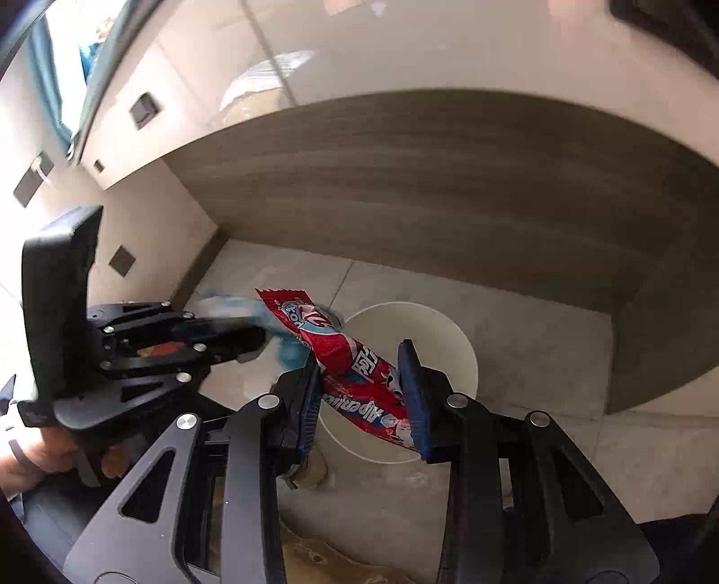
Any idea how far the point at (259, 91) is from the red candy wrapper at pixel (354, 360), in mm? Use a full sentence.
Taking depth into account, the point at (259, 91) and the red candy wrapper at pixel (354, 360) are 189 mm apart.
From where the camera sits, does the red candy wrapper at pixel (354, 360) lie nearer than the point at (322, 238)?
yes
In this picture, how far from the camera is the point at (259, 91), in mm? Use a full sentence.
From the lens, the point at (259, 91) is about 155 mm away.
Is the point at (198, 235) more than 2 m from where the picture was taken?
no
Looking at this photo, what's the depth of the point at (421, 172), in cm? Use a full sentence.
Measured from the camera, the point at (421, 172) is 45.9 cm away.
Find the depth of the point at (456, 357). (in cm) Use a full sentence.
From the lens, the point at (456, 357) is about 42.7 cm away.
